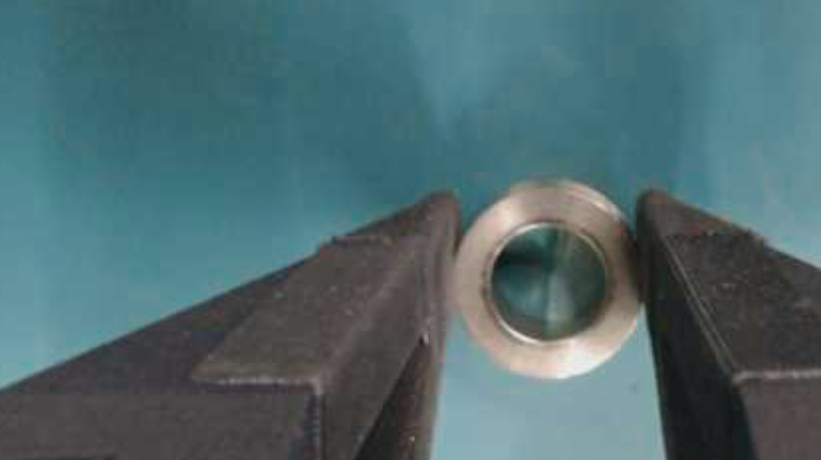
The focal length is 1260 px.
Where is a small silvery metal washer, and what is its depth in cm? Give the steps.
Position in the image: (546, 260)
Edge pixels: (534, 183), (558, 376)
Span in pixels = √((558 − 534)² + (376 − 183)²) = 194 px
Real span ≈ 2.2 cm
Depth = focal length × real span / span in pixels = 1260 × 2.2 / 194 = 14.3 cm
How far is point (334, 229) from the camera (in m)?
0.149
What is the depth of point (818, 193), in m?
0.149
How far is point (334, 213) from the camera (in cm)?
14.9
